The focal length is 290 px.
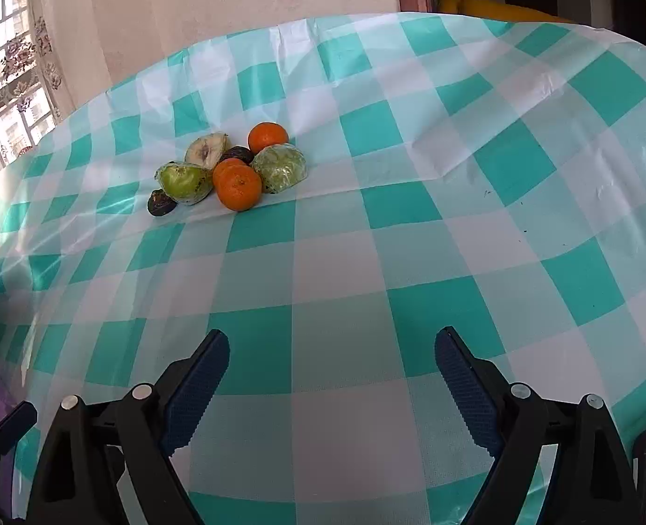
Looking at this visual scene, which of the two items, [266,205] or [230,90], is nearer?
[266,205]

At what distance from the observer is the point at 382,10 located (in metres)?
0.459

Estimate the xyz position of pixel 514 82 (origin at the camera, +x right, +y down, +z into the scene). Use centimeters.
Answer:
(17.0, -16.1, 17.6)

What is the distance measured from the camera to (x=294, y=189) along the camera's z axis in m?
0.267

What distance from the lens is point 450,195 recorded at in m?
0.222

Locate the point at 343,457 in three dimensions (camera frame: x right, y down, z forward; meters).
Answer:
(0.008, 0.089, 0.109)

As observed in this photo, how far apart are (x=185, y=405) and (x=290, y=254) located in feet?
0.470

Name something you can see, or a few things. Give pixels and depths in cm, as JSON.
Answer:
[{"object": "orange", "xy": [237, 185], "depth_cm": 23.6}, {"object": "green fruit", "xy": [185, 182], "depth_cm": 25.4}]

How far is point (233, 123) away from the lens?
0.326 metres

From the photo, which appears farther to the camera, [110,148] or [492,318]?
[110,148]

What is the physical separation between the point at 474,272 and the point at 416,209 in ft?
0.241

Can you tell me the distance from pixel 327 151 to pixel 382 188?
0.087 m

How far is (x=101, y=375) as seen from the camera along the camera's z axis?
0.154m

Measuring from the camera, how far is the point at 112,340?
0.175 m

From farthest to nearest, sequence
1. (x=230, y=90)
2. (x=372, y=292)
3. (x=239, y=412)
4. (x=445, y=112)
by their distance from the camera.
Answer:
1. (x=230, y=90)
2. (x=445, y=112)
3. (x=372, y=292)
4. (x=239, y=412)

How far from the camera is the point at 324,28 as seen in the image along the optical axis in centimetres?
27.2

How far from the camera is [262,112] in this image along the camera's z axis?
31.9cm

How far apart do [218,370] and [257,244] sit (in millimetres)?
132
